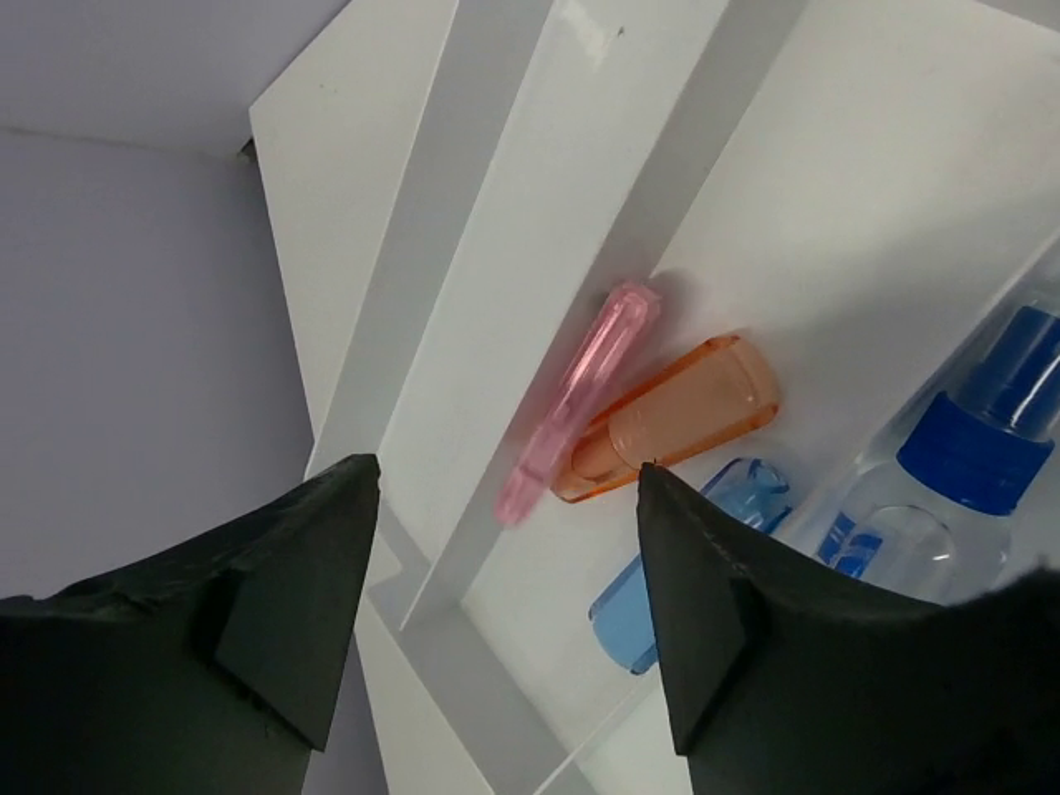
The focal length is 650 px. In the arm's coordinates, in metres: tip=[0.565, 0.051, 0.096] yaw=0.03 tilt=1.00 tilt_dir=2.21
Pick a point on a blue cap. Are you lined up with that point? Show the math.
Blue cap: pixel (626, 623)
Going straight down, the gripper lands at: (645, 442)
Offset right in the picture: about -0.005 m
Offset up in the picture: about -0.059 m
Picture right, in the arm's axes = (cos(yaw), sin(yaw)) = (cos(0.03), sin(0.03)) = (1.000, 0.030)
Picture up, in the arm's axes = (-sin(yaw), cos(yaw)) = (-0.030, 1.000)
Move = offset right * picture right + offset up * picture up = -0.005 * (1.000, 0.030) + (-0.059) * (-0.030, 1.000) = (-0.003, -0.059) m
Goal = tip + move = (0.565, 0.051) + (-0.003, -0.059) = (0.562, -0.008) m
Distance to move = sqrt((-0.003)^2 + (-0.059)^2) = 0.059 m
Lined up (within 0.02 m)? 0.059 >= 0.02, so no
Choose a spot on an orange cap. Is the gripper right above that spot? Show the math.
Orange cap: pixel (681, 413)
Going straight down, the gripper lands at: (645, 442)
Offset right in the picture: about 0.012 m
Offset up in the picture: about 0.010 m
Picture right, in the arm's axes = (cos(yaw), sin(yaw)) = (cos(0.03), sin(0.03)) = (1.000, 0.030)
Picture up, in the arm's axes = (-sin(yaw), cos(yaw)) = (-0.030, 1.000)
Move = offset right * picture right + offset up * picture up = 0.012 * (1.000, 0.030) + 0.010 * (-0.030, 1.000) = (0.012, 0.010) m
Goal = tip + move = (0.565, 0.051) + (0.012, 0.010) = (0.577, 0.061) m
Distance to move = sqrt(0.012^2 + 0.010^2) = 0.016 m
Lined up (within 0.02 m)? 0.016 < 0.02, so yes
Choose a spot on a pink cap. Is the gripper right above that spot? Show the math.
Pink cap: pixel (578, 399)
Going straight down, the gripper lands at: (645, 442)
Offset right in the picture: about -0.019 m
Offset up in the picture: about 0.012 m
Picture right, in the arm's axes = (cos(yaw), sin(yaw)) = (cos(0.03), sin(0.03)) = (1.000, 0.030)
Picture up, in the arm's axes = (-sin(yaw), cos(yaw)) = (-0.030, 1.000)
Move = offset right * picture right + offset up * picture up = -0.019 * (1.000, 0.030) + 0.012 * (-0.030, 1.000) = (-0.019, 0.011) m
Goal = tip + move = (0.565, 0.051) + (-0.019, 0.011) = (0.546, 0.062) m
Distance to move = sqrt((-0.019)^2 + 0.011^2) = 0.022 m
Lined up (within 0.02 m)? 0.022 >= 0.02, so no
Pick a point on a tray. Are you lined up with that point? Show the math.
Tray: pixel (434, 572)
Going straight down, the gripper lands at: (645, 442)
Offset right in the picture: about -0.092 m
Offset up in the picture: about -0.063 m
Picture right, in the arm's axes = (cos(yaw), sin(yaw)) = (cos(0.03), sin(0.03)) = (1.000, 0.030)
Picture up, in the arm's axes = (-sin(yaw), cos(yaw)) = (-0.030, 1.000)
Move = offset right * picture right + offset up * picture up = -0.092 * (1.000, 0.030) + (-0.063) * (-0.030, 1.000) = (-0.090, -0.066) m
Goal = tip + move = (0.565, 0.051) + (-0.090, -0.066) = (0.475, -0.015) m
Distance to move = sqrt((-0.090)^2 + (-0.066)^2) = 0.112 m
Lined up (within 0.02 m)? 0.112 >= 0.02, so no
